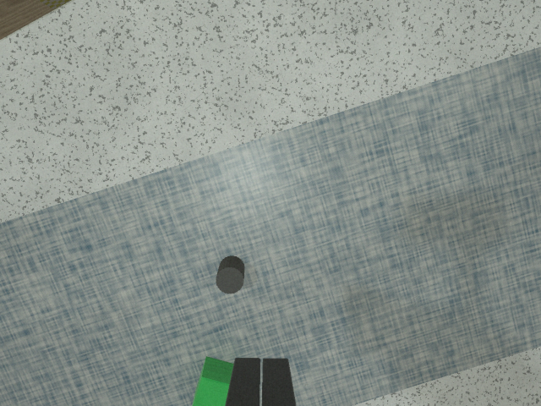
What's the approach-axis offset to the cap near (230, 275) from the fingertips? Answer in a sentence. Projected onto the approach axis, the distance from the fingertips to the cap near (230, 275) comes to 16.7 cm.
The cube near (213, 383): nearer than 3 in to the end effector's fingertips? No.
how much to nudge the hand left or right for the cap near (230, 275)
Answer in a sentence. Laterally, the cap near (230, 275) lies away from the gripper tips by 2.5 cm to the left.
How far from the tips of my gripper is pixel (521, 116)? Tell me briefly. The distance from the fingertips to pixel (521, 116) is 30.7 cm.
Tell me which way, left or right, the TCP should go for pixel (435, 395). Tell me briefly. Pixel (435, 395) is positioned to the gripper's right.
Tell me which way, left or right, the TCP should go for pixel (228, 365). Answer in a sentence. Horizontally, pixel (228, 365) is offset from the gripper to the left.
